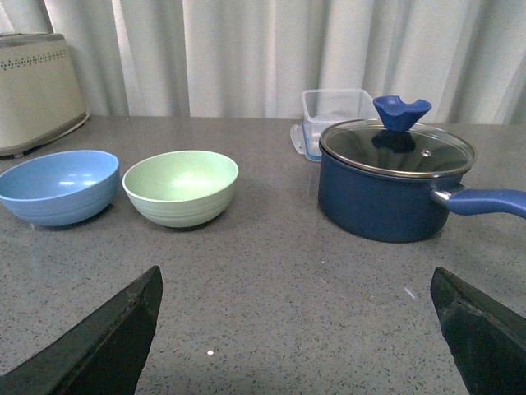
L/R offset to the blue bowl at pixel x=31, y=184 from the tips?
Left 0.311 m.
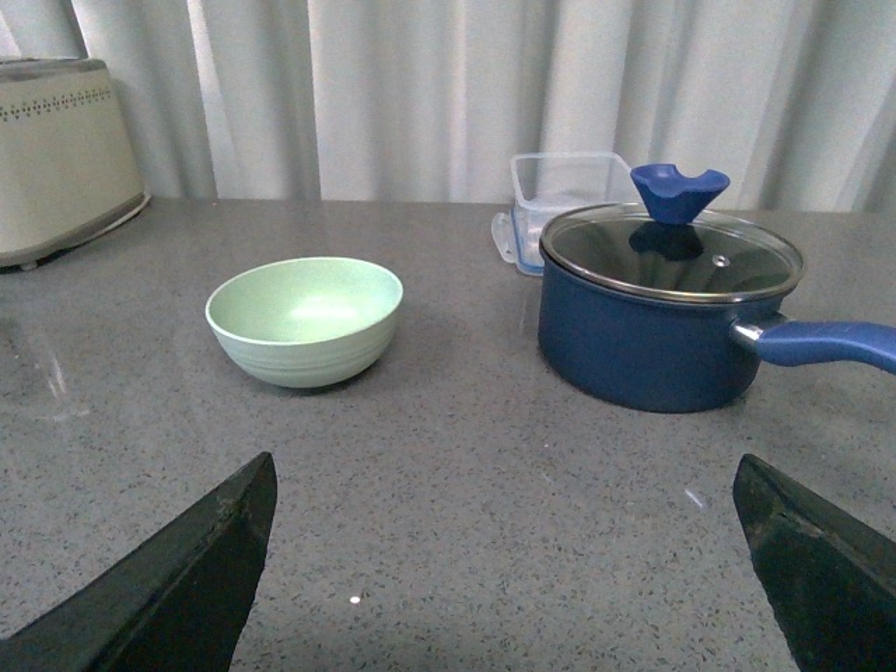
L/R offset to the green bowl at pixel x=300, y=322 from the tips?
Left 0.128 m.
